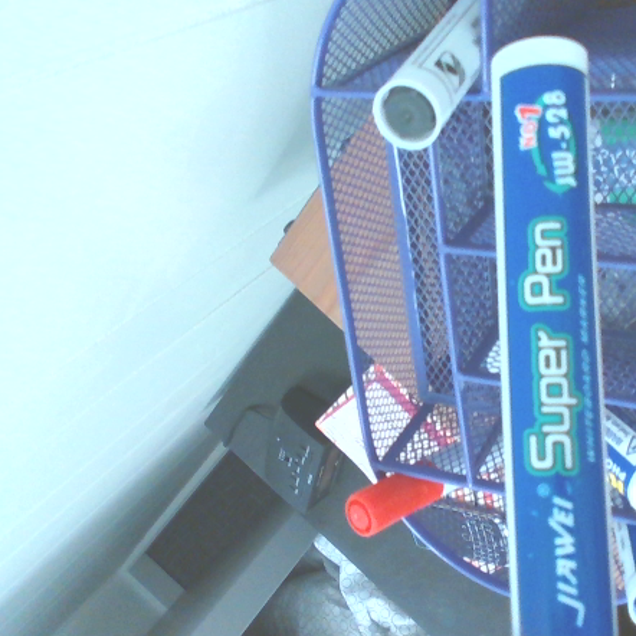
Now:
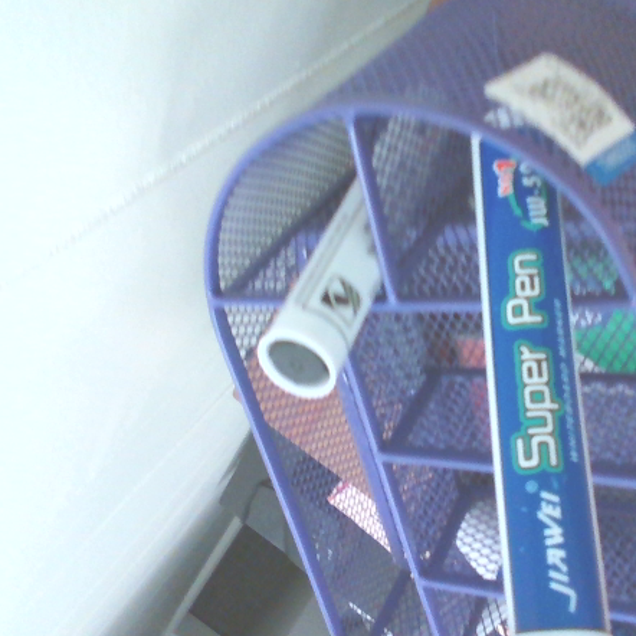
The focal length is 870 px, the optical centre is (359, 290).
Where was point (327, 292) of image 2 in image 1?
[440, 60]
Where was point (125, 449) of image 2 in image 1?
[161, 305]
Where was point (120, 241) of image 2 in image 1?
[226, 49]
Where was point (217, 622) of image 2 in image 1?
[174, 566]
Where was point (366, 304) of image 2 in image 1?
[467, 81]
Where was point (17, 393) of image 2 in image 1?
[116, 177]
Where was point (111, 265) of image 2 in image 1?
[213, 73]
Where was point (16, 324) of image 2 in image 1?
[138, 95]
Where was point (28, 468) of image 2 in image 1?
[97, 272]
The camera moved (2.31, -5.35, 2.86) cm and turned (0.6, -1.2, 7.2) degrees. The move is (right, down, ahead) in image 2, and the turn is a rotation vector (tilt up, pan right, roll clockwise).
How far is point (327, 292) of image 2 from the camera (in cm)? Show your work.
In image 1: (440, 60)
Lens distortion: small
With the camera's turn undone = (440, 60) rotated by (-0.6, 1.2, -7.2) degrees = (429, 60)
Parallax in y = 60 - 292 = -232 px
Pixels from centre = 60 - 290 = -230 px
Depth = (focal length * move down - pixels from centre * move ahead) / parallax = (870 * (-5.35) - (-230) * 2.86) / (-232) = (-4654.5 - (-657.8)) / (-232) = -3996.7 / (-232) = 17.2 cm
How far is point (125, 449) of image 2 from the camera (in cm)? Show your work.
In image 1: (161, 305)
Lens distortion: small
With the camera's turn undone = (161, 305) rotated by (-0.6, 1.2, -7.2) degrees = (184, 337)
Parallax in y = 337 - 449 = -112 px
Pixels from centre = 337 - 290 = 47 px
Depth = (focal length * move down - pixels from centre * move ahead) / parallax = (870 * (-5.35) - 47 * 2.86) / (-112) = (-4654.5 - 134.42) / (-112) = -4788.92 / (-112) = 42.8 cm
